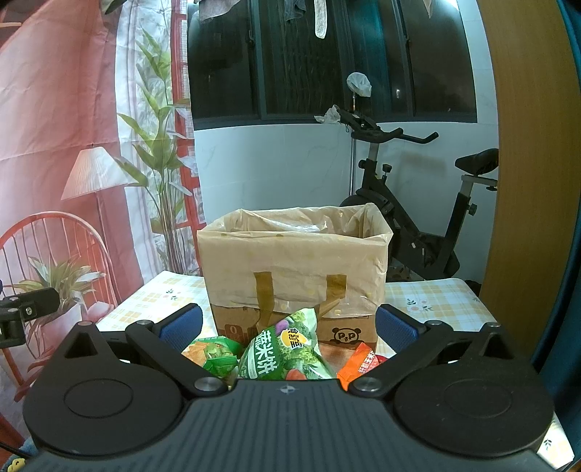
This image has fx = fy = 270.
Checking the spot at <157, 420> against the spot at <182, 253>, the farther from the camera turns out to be the spot at <182, 253>.
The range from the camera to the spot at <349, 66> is 1.68 m.
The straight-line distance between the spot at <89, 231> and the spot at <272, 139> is 1.13 m.
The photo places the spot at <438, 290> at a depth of 0.58 m.
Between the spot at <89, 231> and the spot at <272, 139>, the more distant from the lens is the spot at <272, 139>.
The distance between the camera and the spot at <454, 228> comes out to 1.05 m.
